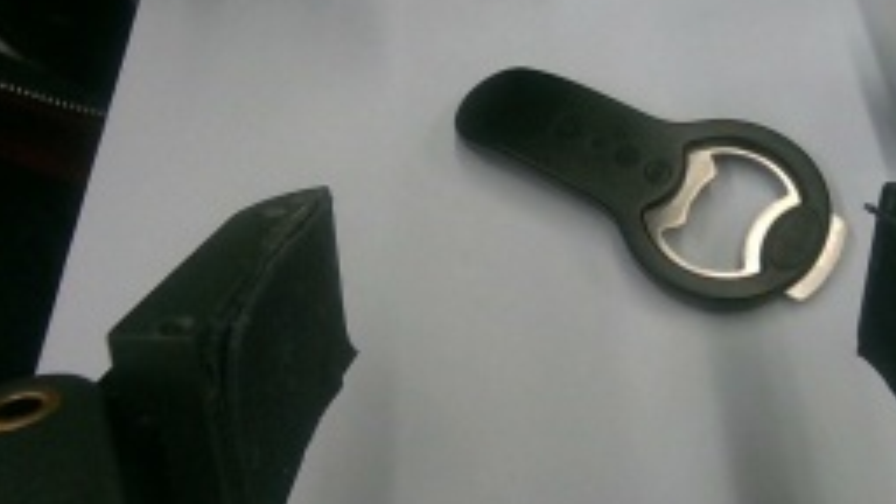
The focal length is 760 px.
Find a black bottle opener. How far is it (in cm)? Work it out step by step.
Pixel: (635, 159)
Endpoints: (478, 88), (832, 265)
Size in the image = sqrt((832 - 478)^2 + (265 - 88)^2) = 396 px
Real size: about 9.7 cm
Depth = focal length * real size / size in the image = 760 * 9.7 / 396 = 18.6 cm
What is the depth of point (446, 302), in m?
0.179
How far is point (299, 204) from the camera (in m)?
0.093
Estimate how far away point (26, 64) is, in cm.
29.4
